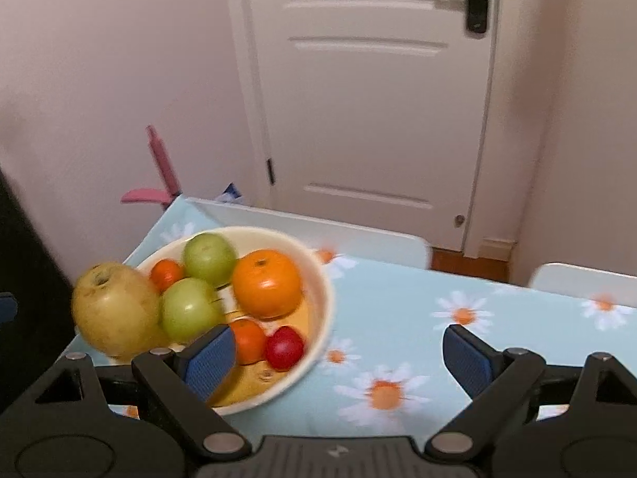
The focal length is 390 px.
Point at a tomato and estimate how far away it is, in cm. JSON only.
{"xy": [251, 340], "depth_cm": 28.5}
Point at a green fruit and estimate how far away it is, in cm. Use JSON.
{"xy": [210, 257], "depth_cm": 33.9}
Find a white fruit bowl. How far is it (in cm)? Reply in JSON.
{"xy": [318, 311], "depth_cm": 32.1}
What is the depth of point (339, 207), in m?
1.53
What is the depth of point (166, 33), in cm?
88.2
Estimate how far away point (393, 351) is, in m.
0.31
